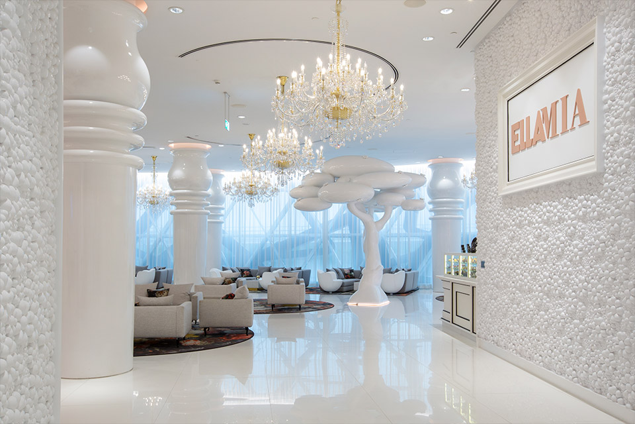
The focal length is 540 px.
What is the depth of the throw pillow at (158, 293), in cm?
845.3
